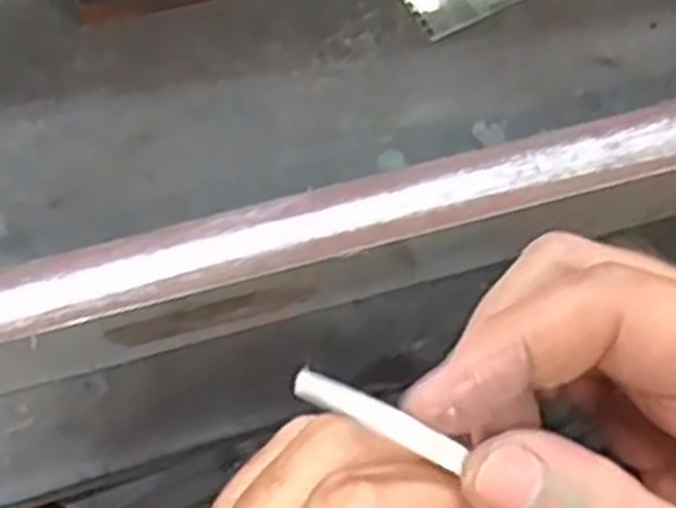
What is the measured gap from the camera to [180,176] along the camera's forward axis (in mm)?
407

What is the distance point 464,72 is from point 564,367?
242 mm

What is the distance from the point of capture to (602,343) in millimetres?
200

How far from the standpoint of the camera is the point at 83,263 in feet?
1.105

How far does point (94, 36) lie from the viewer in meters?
0.429

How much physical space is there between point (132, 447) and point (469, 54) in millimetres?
215

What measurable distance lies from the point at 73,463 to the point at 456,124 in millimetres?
202

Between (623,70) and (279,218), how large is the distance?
17.6 centimetres

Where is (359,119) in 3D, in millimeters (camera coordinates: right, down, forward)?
(9, -56, 413)

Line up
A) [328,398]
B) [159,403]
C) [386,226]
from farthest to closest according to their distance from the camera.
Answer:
[159,403] > [386,226] > [328,398]

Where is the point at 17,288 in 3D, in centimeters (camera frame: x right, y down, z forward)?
(-10.5, 1.1, 33.2)

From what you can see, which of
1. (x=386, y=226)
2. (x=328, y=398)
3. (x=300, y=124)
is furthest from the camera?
(x=300, y=124)

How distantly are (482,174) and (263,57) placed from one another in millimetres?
128

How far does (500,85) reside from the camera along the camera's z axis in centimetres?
41.8

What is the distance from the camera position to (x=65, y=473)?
0.364m

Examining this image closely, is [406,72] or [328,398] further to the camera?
[406,72]

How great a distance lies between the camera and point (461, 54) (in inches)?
16.74

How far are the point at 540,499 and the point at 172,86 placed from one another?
0.905 feet

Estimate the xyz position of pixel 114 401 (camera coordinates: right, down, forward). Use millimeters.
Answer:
(-83, 55, 373)

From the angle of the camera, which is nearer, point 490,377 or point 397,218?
point 490,377

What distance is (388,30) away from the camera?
1.411ft

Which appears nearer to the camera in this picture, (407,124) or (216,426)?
(216,426)

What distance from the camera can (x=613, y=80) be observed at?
0.415m
